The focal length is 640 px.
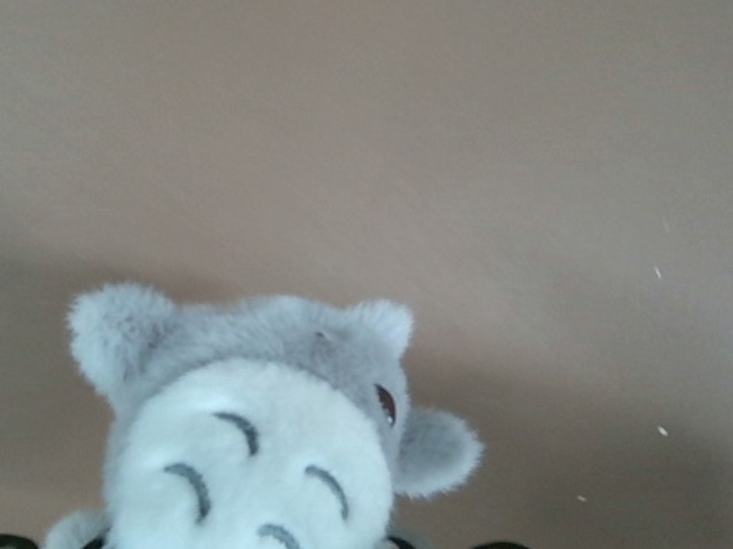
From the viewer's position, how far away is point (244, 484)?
109mm

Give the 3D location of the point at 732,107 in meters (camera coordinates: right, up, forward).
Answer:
(0.190, 0.087, 0.347)

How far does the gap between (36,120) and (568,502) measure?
30.9cm

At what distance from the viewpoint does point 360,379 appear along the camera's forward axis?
0.480ft

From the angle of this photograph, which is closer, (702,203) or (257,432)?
(257,432)

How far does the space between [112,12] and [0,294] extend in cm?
12.5

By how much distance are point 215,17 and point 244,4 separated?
14mm

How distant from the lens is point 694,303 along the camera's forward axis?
34.7cm

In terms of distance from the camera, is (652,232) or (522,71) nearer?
(522,71)

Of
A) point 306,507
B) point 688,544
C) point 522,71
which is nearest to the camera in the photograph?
point 306,507

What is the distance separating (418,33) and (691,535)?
0.986 ft

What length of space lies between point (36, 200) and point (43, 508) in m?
0.131

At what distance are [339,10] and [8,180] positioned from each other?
6.26 inches

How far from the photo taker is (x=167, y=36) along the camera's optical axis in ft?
0.858

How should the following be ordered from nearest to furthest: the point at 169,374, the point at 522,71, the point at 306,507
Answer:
the point at 306,507
the point at 169,374
the point at 522,71

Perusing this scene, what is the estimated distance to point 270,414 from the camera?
11.8 centimetres

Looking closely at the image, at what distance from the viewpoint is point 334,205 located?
287 mm

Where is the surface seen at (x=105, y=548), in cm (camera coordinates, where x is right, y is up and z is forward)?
(-4.5, -4.8, 10.6)

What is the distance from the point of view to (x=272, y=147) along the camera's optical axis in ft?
0.909

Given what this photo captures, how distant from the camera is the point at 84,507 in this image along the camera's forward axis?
10.26 inches

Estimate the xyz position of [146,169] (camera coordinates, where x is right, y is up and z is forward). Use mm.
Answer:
(-93, 45, 262)

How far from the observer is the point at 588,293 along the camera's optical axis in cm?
32.8

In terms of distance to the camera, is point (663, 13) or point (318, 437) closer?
point (318, 437)
